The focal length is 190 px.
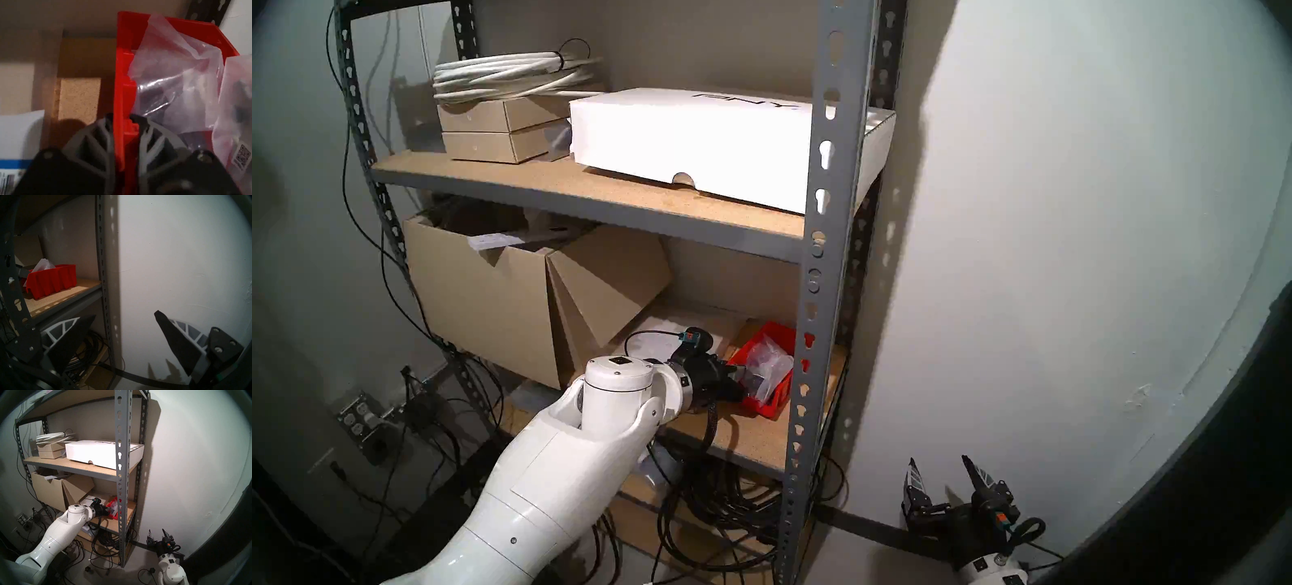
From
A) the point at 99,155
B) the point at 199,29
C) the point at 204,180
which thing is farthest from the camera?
the point at 199,29

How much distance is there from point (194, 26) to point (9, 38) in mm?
184

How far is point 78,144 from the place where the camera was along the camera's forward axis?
0.301 feet

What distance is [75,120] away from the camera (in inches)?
6.76

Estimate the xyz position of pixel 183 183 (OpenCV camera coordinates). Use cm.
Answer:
(2.0, 3.0, 6.6)

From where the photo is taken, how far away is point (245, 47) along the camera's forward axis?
1.206ft

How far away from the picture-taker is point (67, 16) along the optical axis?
256 mm

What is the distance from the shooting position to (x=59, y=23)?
10.34 inches

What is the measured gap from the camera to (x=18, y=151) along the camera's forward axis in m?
0.094

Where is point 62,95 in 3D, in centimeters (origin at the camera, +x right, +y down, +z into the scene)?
(-6.4, -0.1, 19.0)

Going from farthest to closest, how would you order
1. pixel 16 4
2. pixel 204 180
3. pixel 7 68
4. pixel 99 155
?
pixel 16 4, pixel 7 68, pixel 99 155, pixel 204 180

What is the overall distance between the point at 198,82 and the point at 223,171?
2.55 inches

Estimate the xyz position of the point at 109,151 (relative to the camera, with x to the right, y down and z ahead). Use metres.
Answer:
(-0.008, 0.026, 0.091)

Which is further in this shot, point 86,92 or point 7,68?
point 86,92

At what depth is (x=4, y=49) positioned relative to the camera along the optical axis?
0.504 feet

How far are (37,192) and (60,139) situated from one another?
0.098 meters

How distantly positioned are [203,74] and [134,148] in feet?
0.217

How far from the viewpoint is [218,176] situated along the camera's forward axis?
0.068m

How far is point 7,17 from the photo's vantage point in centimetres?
24.1

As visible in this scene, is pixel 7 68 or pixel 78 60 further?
pixel 78 60

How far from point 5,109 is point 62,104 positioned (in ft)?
0.228

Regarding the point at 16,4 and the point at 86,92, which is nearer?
the point at 86,92

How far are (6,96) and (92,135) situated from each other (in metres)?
0.070
